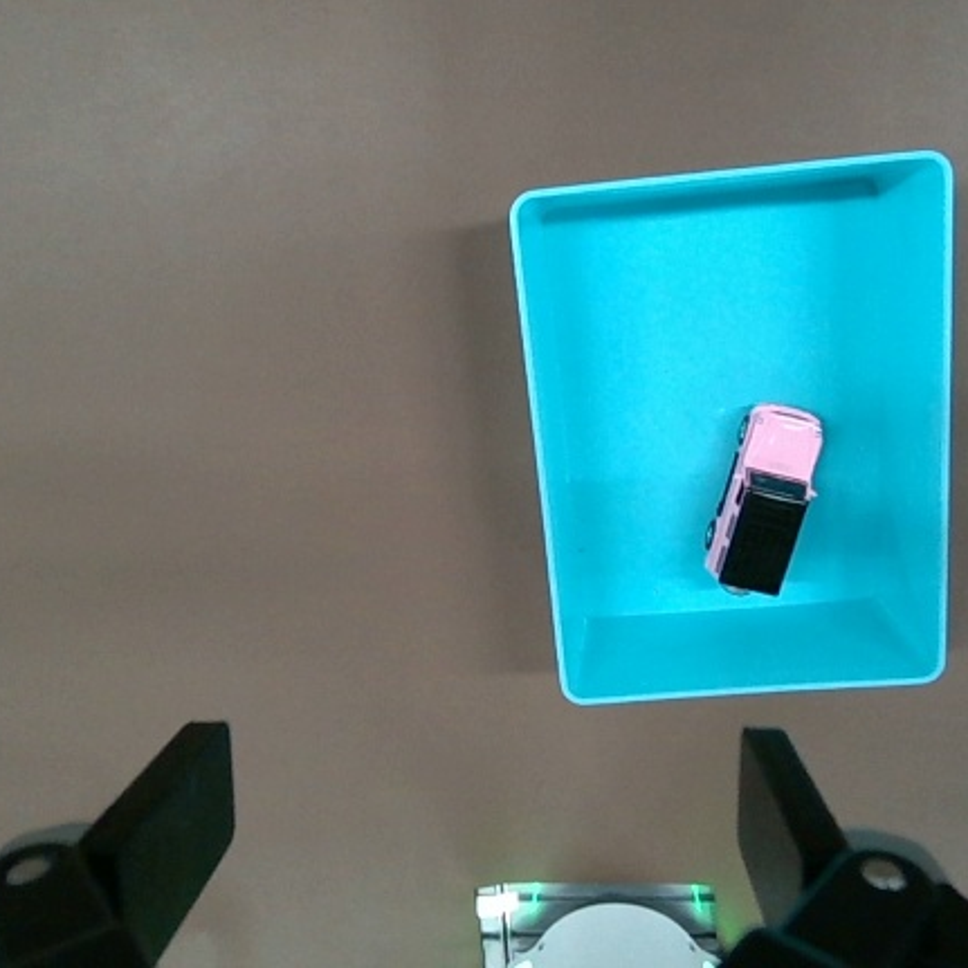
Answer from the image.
Which direction, right or left, would a robot push the bin seen at (x=542, y=454) to get it to the jeep? right
Does the jeep have a width smaller than 3 inches? yes
